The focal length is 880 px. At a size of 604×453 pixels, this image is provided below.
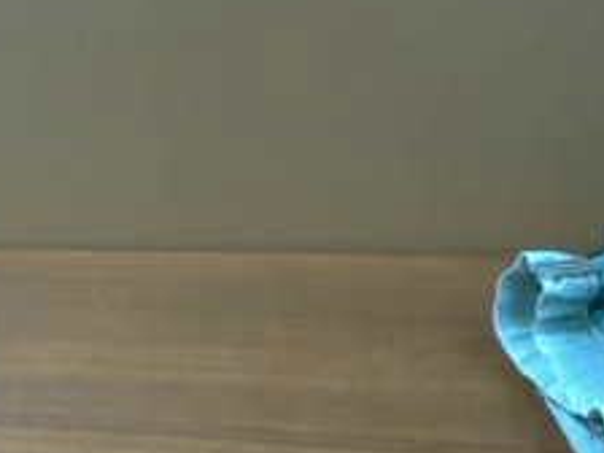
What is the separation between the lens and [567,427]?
42.1 cm

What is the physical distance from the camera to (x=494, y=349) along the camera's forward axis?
1.646 ft

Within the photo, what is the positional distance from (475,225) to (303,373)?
0.193 meters

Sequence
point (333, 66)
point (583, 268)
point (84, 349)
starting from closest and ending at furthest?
point (583, 268)
point (84, 349)
point (333, 66)

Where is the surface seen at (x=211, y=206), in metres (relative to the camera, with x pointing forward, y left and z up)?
(0.642, 0.066, 0.014)

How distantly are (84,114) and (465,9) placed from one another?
0.272 metres

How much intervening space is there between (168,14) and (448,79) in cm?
18.9

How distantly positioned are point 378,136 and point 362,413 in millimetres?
217

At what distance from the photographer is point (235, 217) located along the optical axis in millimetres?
642

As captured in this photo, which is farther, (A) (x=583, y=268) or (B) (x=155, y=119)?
(B) (x=155, y=119)

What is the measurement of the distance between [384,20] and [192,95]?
5.53 inches

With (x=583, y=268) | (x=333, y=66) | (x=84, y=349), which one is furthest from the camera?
(x=333, y=66)

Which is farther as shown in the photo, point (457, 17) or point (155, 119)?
point (155, 119)

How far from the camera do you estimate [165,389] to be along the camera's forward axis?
0.484 meters

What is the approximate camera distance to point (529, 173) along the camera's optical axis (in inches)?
23.31

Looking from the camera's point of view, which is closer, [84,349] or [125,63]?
[84,349]

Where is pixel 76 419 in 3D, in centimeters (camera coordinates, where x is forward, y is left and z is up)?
(46.1, 12.0, -10.3)

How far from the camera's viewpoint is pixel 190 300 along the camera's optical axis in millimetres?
581

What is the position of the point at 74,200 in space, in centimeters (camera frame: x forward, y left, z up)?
(65.8, 17.1, 1.9)

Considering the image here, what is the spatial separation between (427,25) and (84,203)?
0.927 ft

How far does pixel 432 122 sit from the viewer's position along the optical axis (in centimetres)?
58.8

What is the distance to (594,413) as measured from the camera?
0.380m

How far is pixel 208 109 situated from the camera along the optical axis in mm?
610
